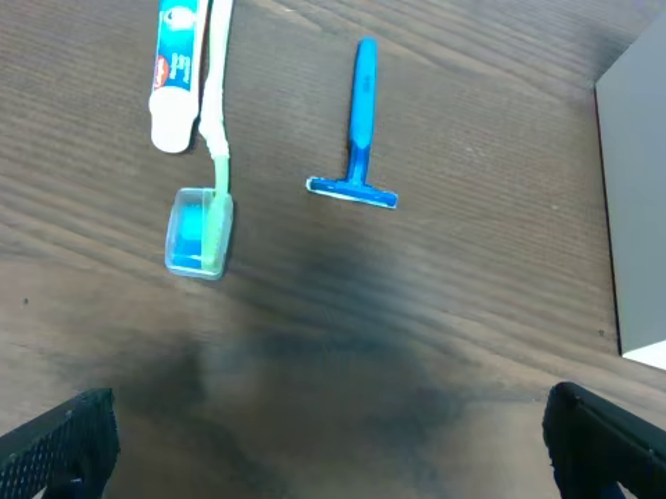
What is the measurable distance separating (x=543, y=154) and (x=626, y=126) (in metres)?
0.05

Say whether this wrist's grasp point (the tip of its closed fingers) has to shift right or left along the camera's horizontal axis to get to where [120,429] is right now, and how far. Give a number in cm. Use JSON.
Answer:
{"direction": "left", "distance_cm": 7.1}

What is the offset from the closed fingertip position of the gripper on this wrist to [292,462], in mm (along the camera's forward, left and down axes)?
(67, 12, 43)

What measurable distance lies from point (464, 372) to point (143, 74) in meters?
0.21

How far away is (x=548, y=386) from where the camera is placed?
0.648ft

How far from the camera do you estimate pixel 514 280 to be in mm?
218

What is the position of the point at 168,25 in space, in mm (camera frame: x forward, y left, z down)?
(221, 82, -112)

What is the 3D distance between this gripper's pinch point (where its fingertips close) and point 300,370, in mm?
84

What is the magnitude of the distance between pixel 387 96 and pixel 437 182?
0.06m

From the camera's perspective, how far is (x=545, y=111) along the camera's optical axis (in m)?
0.28

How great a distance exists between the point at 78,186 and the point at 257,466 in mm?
138

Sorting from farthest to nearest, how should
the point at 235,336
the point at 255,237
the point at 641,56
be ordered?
the point at 641,56 > the point at 255,237 > the point at 235,336

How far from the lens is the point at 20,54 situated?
215 mm

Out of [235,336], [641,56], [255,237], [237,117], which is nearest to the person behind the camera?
[235,336]

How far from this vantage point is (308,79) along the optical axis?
0.25 m

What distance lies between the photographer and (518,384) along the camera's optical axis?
0.20 metres

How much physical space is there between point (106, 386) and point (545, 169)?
9.58 inches

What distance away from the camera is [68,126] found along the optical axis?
0.20m

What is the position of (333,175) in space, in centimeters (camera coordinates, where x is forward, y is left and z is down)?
(22.3, 0.0, -3.7)

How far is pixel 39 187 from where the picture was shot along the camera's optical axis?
187mm

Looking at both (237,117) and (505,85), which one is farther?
(505,85)

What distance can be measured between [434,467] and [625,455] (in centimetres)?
11.3

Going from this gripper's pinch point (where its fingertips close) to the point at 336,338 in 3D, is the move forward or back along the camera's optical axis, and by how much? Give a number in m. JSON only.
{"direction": "forward", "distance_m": 0.091}

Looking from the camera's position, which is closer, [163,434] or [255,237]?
[163,434]

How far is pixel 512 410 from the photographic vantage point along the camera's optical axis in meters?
0.19

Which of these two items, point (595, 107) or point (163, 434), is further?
point (595, 107)

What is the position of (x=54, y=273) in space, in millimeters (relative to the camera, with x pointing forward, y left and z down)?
(173, 109, 10)
